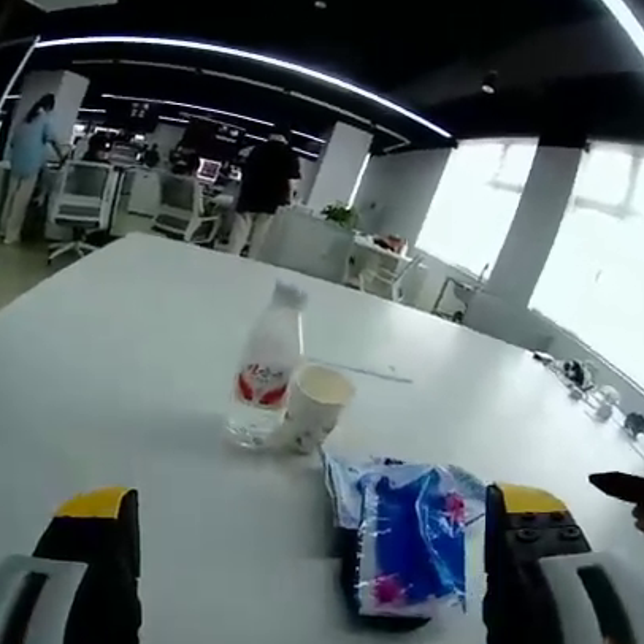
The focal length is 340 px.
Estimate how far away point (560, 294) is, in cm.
220.0
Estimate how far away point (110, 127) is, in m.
2.49
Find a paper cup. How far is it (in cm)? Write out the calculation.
Location: (321, 394)
Edge pixels: (292, 450), (332, 370)
Size in the image = sqrt((332 - 292)**2 + (450 - 370)**2) = 89 px
Actual size ~ 9.9 cm
Distance from the camera = focal length * actual size / size in the image = 340 * 9.9 / 89 = 37.8 cm
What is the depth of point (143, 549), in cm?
19.4
